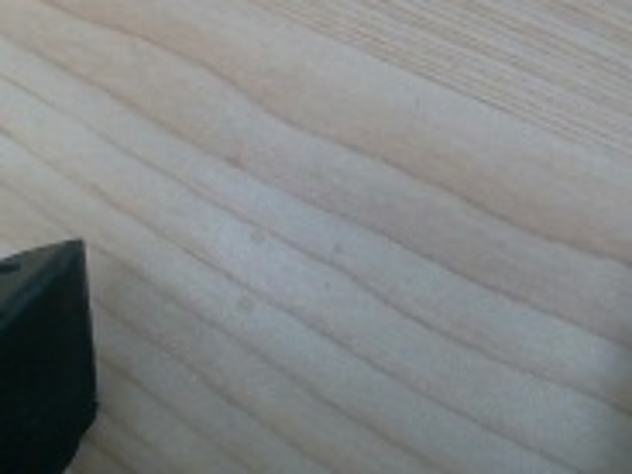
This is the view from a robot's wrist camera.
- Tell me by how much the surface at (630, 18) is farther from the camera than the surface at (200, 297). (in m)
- 0.026 meters
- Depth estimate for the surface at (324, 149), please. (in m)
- 0.121 meters
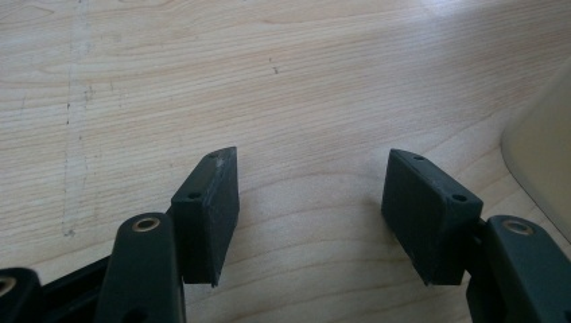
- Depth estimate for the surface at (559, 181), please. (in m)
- 0.098 meters
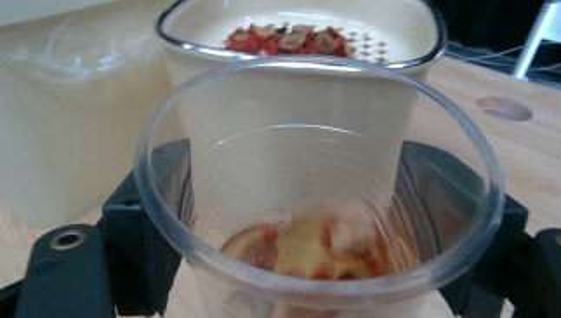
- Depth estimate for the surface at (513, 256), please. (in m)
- 0.075 meters
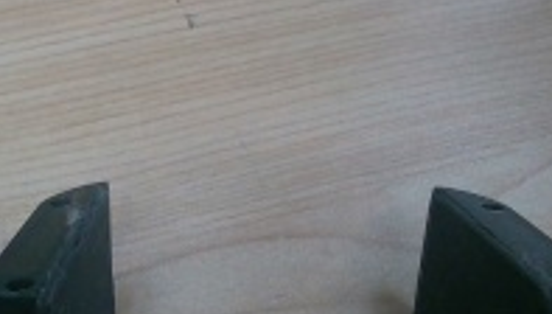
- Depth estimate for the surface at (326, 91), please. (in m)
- 0.137 meters
